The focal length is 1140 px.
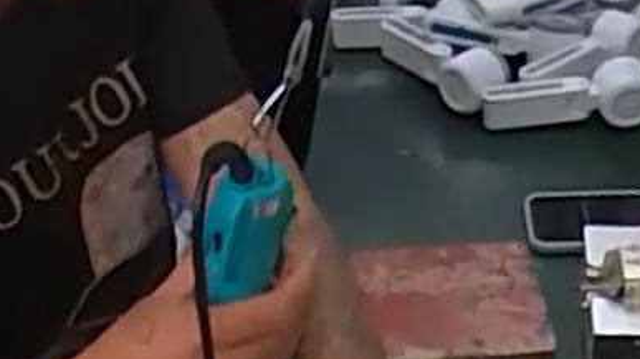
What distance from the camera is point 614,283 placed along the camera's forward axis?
2.579 feet

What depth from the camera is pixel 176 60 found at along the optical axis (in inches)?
29.43

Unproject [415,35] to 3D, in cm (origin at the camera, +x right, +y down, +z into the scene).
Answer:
(9.7, -14.5, 114.3)

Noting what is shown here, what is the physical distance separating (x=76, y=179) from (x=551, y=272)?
0.413 meters

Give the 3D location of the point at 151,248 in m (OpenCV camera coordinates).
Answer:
(-0.115, 0.047, 0.782)

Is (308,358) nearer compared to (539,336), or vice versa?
(308,358)

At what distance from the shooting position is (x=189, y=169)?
0.772 meters

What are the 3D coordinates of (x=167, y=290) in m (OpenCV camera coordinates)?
(-0.080, 0.059, 0.608)

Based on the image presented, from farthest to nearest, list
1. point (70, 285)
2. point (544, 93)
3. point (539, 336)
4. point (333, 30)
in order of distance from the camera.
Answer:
1. point (333, 30)
2. point (544, 93)
3. point (539, 336)
4. point (70, 285)

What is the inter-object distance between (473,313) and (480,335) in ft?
0.070

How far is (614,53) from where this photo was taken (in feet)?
3.598

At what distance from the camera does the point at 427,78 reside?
44.38 inches

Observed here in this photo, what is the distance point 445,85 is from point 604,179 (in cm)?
18.4

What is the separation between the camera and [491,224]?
1016 mm

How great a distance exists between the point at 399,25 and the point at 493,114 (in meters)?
0.151

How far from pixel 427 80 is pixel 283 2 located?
238 mm

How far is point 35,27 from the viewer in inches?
26.75

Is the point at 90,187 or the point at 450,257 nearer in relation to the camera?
the point at 90,187

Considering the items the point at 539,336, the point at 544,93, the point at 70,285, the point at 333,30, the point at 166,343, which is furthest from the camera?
the point at 333,30

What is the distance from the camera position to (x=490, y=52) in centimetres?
109.7

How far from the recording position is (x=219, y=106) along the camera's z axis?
748 millimetres

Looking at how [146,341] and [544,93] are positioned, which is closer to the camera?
[146,341]

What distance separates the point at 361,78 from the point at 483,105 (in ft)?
0.461
